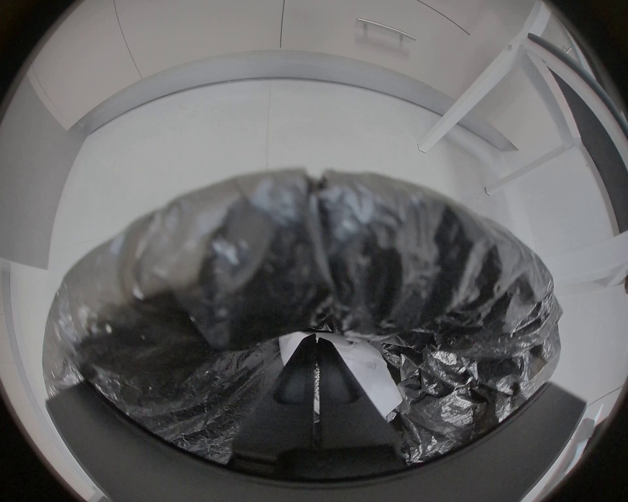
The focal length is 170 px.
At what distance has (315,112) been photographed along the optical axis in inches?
13.50

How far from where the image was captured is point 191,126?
0.286 metres

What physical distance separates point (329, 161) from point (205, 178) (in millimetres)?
242

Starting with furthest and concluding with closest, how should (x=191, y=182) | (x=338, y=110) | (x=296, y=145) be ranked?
1. (x=338, y=110)
2. (x=296, y=145)
3. (x=191, y=182)

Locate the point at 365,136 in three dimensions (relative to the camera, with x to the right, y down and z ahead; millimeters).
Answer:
(126, -279, 351)

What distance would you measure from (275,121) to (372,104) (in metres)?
0.306

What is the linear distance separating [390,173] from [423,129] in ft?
0.967

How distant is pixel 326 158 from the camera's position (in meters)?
0.316

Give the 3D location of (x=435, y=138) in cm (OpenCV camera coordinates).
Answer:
(31.3, -29.1, 32.5)

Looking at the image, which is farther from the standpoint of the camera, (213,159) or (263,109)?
(263,109)

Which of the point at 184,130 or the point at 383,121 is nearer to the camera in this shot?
the point at 184,130

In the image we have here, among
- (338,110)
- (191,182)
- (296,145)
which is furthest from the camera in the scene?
(338,110)

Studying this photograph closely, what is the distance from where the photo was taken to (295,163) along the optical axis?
303 millimetres

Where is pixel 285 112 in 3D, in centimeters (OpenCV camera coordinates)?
(-6.7, -33.0, 32.9)

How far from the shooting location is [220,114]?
0.994 ft

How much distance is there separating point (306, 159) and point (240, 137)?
151 mm

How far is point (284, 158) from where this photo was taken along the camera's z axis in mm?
301

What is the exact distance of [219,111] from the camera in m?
0.304

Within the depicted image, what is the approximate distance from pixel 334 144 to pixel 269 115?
0.171 metres

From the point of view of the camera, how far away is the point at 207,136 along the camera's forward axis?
286 mm

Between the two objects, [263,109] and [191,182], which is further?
[263,109]

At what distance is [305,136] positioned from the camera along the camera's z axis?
0.321 meters

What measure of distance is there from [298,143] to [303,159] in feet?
0.151
